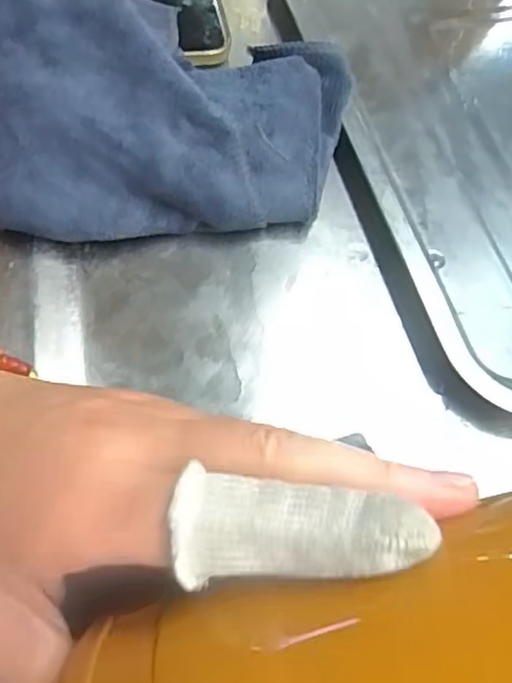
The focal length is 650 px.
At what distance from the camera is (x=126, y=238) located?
1.046 feet

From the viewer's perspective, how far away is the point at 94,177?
11.80 inches

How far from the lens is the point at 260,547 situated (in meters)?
0.15

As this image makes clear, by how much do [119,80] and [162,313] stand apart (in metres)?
0.11

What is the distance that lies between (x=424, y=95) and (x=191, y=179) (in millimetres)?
178

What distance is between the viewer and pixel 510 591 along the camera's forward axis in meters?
0.15

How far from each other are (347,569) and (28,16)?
306 millimetres

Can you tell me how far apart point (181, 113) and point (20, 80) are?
0.266ft

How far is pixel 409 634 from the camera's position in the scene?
6.04 inches

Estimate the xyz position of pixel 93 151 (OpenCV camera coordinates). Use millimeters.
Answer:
(-76, -91, 296)

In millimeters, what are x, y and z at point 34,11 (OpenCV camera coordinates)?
(-113, -170, 316)

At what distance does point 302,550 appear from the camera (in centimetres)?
15.1

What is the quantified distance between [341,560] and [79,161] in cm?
22.3

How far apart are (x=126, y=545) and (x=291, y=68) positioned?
0.838 ft

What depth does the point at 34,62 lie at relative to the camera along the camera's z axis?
12.08 inches

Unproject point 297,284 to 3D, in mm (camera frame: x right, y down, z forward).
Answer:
(21, -30, 322)

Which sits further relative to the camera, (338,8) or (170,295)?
(338,8)

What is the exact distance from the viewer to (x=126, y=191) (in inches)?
11.98

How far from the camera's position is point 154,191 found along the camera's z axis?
30.2 cm
